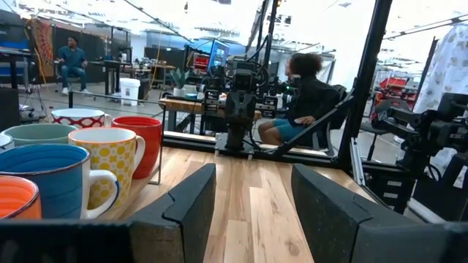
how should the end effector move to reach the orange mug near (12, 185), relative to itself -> 0.196 meters to the left; 0.051 meters down; 0.071 meters forward
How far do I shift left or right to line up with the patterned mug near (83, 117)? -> 0.278 meters to the left
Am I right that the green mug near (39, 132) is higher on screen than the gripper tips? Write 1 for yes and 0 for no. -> 1
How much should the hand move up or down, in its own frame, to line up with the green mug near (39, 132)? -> 0.064 meters down
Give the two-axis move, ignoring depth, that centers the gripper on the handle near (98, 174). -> 0.169 meters to the left; 0.082 meters down
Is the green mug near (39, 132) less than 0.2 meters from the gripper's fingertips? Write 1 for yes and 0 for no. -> 0
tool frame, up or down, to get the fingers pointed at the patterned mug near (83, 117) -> down
